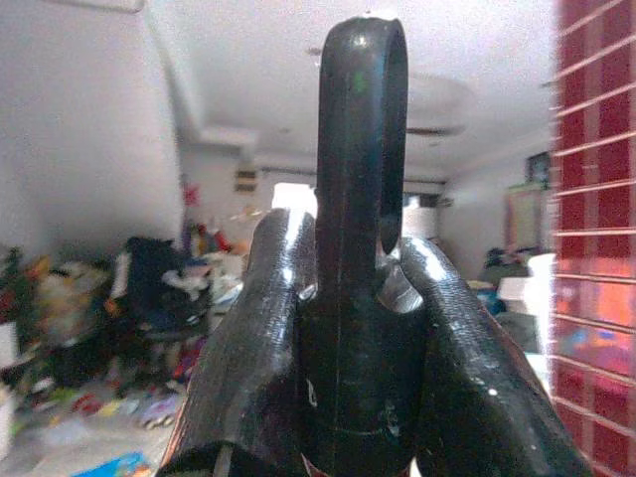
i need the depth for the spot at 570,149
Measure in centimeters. 51.8 centimeters
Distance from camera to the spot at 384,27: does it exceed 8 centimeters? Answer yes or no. no
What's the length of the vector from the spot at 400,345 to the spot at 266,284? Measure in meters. 0.023 meters
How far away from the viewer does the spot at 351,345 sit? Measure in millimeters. 62 millimeters
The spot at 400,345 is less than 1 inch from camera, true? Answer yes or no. no
